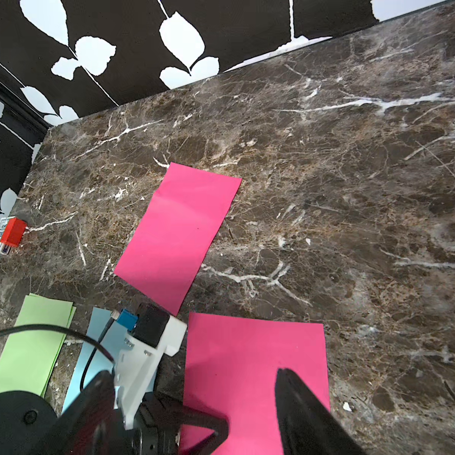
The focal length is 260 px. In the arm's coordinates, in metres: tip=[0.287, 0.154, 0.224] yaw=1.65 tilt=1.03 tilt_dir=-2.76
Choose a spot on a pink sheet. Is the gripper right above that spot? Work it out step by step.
Pink sheet: at (163, 256)
Going straight down, the gripper lands at: (285, 382)
Gap right in the image ~ -0.156 m
Gap up in the image ~ 0.159 m
Image right, in the arm's axes = (cos(yaw), sin(yaw)) = (cos(1.65), sin(1.65)) = (-0.079, 0.997)
Image up, in the arm's axes = (-sin(yaw), cos(yaw)) = (-0.997, -0.079)
Move = gap right * image right + gap up * image up = -0.156 * (-0.079, 0.997) + 0.159 * (-0.997, -0.079) = (-0.146, -0.168) m
Goal = tip + move = (0.287, 0.154) + (-0.146, -0.168) = (0.141, -0.014) m
Distance to move = sqrt((-0.146)**2 + (-0.168)**2) = 0.223 m
Lined up (within 0.02 m)? 0.223 >= 0.02, so no
